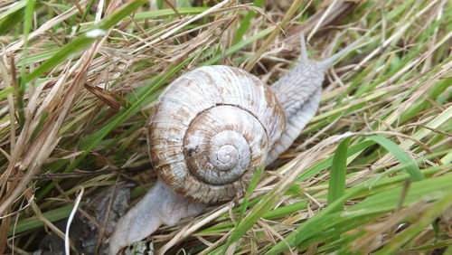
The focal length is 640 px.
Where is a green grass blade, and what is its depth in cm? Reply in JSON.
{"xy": [338, 172], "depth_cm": 15.5}
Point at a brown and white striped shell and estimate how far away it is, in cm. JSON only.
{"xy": [212, 131], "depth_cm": 18.5}
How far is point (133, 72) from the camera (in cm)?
18.6
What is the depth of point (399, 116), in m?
0.194
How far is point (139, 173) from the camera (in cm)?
20.4
